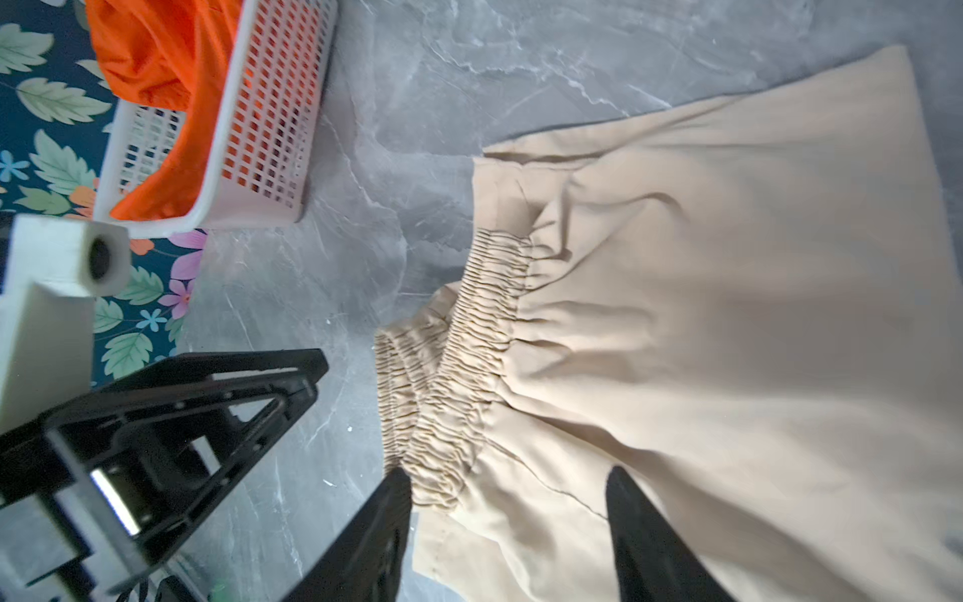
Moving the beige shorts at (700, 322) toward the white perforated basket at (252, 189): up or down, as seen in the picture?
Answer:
up
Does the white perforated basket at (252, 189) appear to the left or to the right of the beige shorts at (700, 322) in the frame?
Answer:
left
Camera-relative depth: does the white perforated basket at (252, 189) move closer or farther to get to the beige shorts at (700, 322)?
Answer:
closer
